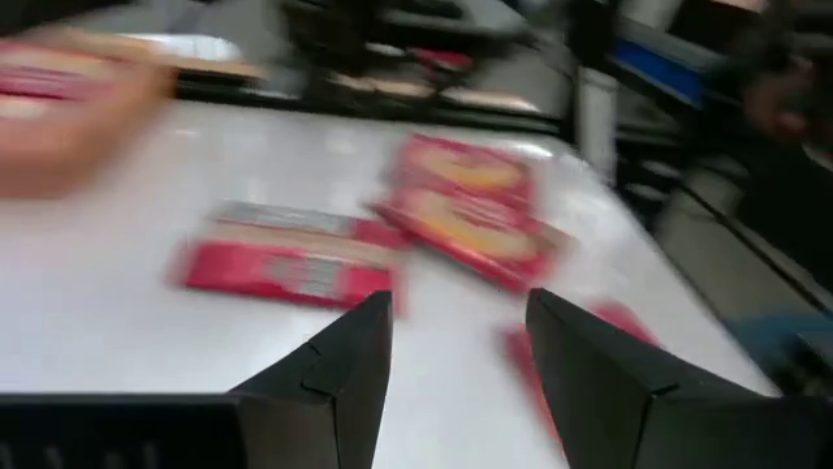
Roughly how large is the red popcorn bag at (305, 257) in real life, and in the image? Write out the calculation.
True size: about 15.3 cm
Endpoints: (197, 241), (399, 271)
Size in the image = sqrt((399 - 197)^2 + (271 - 241)^2) = 204 px
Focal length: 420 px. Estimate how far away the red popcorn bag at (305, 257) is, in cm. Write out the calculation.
Depth = focal length * true size / size in the image = 420 * 15.3 / 204 = 31.5 cm
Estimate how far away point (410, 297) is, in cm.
32.2
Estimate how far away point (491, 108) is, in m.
0.636
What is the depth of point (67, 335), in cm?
25.1
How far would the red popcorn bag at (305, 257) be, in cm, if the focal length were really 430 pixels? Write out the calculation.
Depth = focal length * true size / size in the image = 430 * 15.3 / 204 = 32.2 cm
